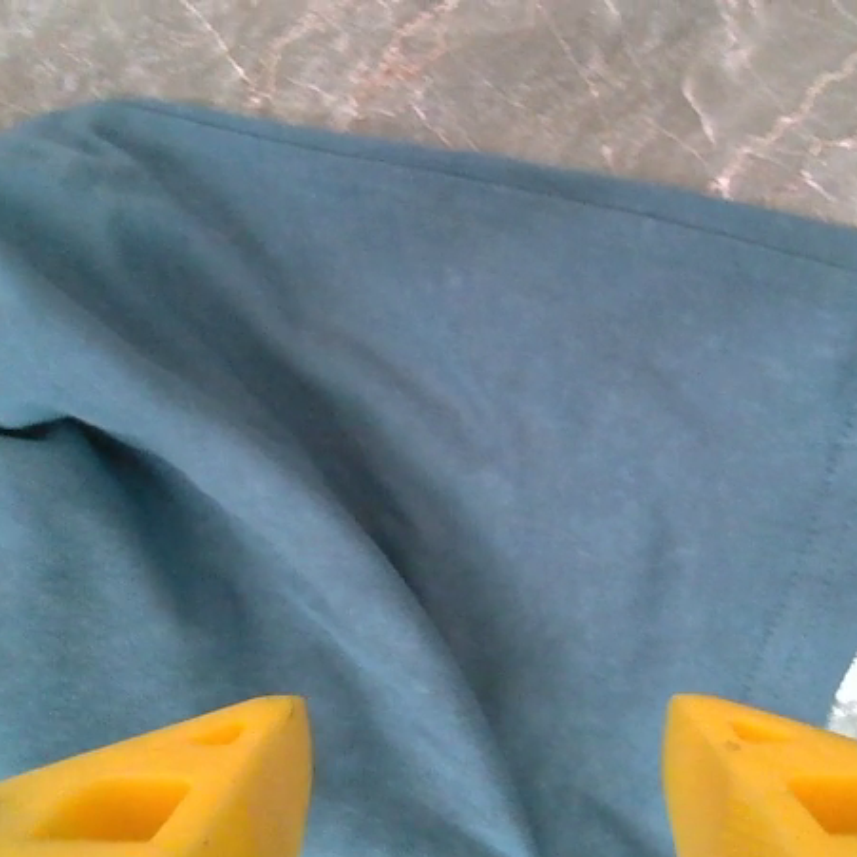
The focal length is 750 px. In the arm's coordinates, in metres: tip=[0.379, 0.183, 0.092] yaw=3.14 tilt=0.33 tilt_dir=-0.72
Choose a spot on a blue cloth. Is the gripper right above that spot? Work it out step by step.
Blue cloth: pixel (438, 418)
Where the gripper would land: (567, 532)
Gap right in the image ≈ -0.029 m
Gap up in the image ≈ 0.025 m
Image right, in the arm's axes = (cos(yaw), sin(yaw)) = (cos(3.14), sin(3.14)) = (-1.000, 0.002)
Image up, in the arm's axes = (-sin(yaw), cos(yaw)) = (-0.002, -1.000)
Move = gap right × image right + gap up × image up = -0.029 × (-1.000, 0.002) + 0.025 × (-0.002, -1.000) = (0.029, -0.025) m
Target = tip + move = (0.379, 0.183) + (0.029, -0.025) = (0.408, 0.158) m
Length of the move = √(0.029² + (-0.025)²) = 0.038 m
Lined up (within 0.02 m)? 0.038 ≥ 0.02, so no
